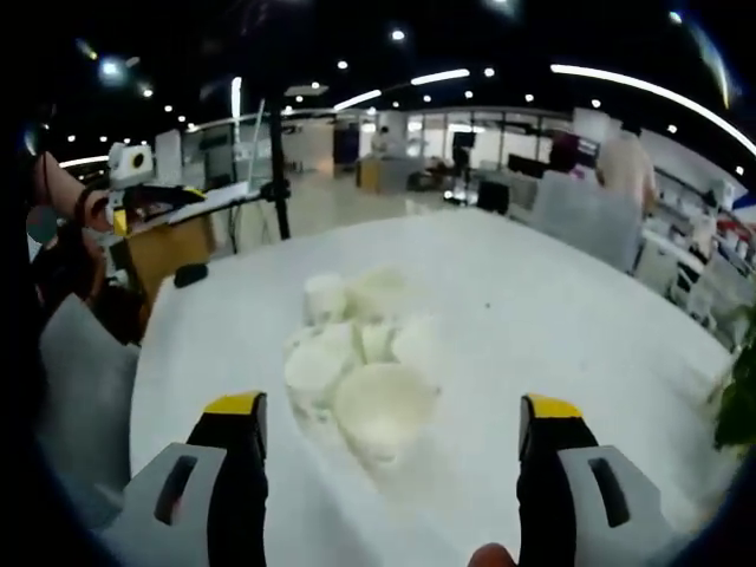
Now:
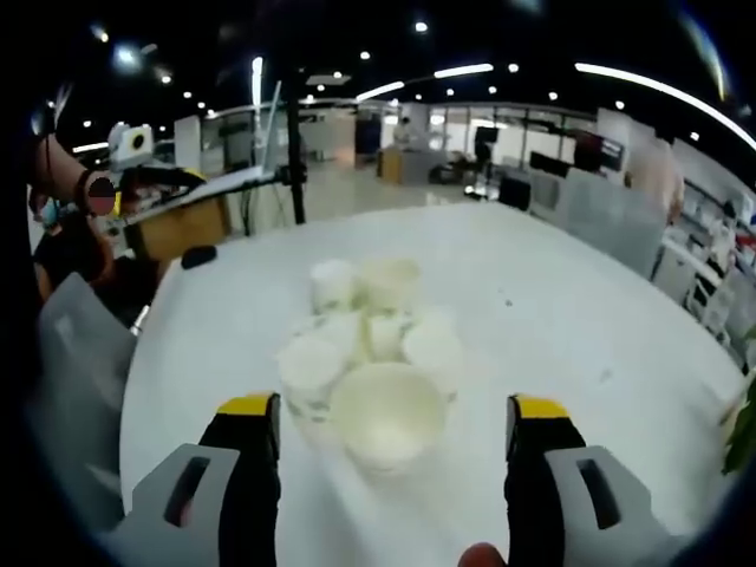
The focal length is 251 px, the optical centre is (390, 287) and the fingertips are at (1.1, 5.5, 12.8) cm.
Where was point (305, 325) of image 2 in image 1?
[302, 335]
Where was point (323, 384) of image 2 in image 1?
[325, 386]
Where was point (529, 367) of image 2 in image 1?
[511, 364]
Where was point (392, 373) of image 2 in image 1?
[385, 373]
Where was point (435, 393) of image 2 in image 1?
[423, 388]
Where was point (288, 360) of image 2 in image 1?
[293, 367]
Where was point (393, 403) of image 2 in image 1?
[387, 398]
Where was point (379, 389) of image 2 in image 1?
[375, 387]
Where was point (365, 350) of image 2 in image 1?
[359, 354]
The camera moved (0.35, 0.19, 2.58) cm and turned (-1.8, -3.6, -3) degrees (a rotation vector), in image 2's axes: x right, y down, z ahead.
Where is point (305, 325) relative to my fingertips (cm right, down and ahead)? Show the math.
Same point in image 1: (302, 335)
Lens distortion: too large to triangulate
Estimated depth ≈ 23.5 cm
Right of the camera ≈ -8.4 cm
Down from the camera ≈ 3.7 cm
Offset = (right, down, depth) − fingertips = (-8.4, 3.7, 23.5) − (1.1, 5.5, 12.8) = (-9.5, -1.8, 10.7) cm
Between the fingers? no
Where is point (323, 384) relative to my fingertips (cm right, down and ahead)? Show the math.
Same point in image 1: (325, 386)
Lens distortion: small
With the camera's turn undone = (325, 386) rotated by (1.8, 3.6, 3) degrees = (337, 373)
Shift in x = 337 − 323 = 14 px
Pixels from centre = 337 − 390 = -53 px
Depth = (focal length × move right − pixels from centre × move ahead) ÷ shift = (251 × 0.35 − (-53) × 2.58) ÷ 14 = (87.85 − (-136.74)) ÷ 14 = 224.59 ÷ 14 = 16.0 cm
Right of the camera ≈ -4.7 cm
Down from the camera ≈ 6.8 cm
Offset = (right, down, depth) − fingertips = (-4.7, 6.8, 16.0) − (1.1, 5.5, 12.8) = (-5.8, 1.3, 3.2) cm
Between the fingers? no
